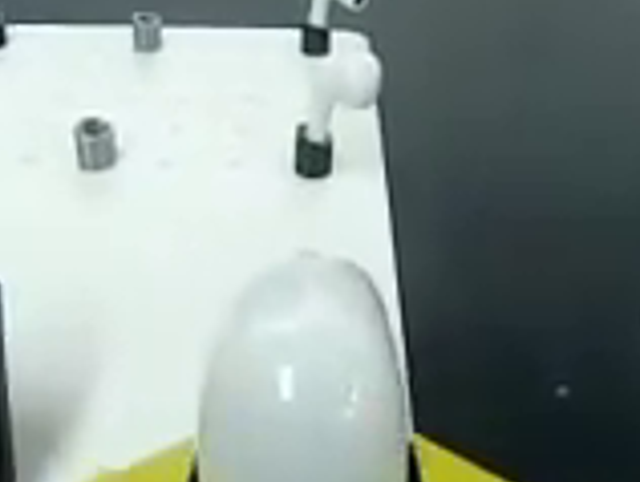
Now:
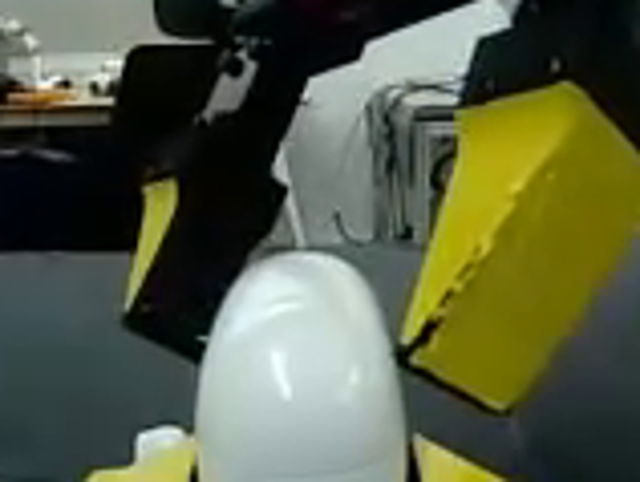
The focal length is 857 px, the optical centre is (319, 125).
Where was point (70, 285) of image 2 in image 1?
out of view
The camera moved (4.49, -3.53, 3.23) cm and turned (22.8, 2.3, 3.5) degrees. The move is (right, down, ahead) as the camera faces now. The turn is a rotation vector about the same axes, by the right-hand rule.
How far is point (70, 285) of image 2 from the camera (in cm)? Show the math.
Match in image 1: out of view, so can't triangulate
Estimated depth ≈ 56.5 cm
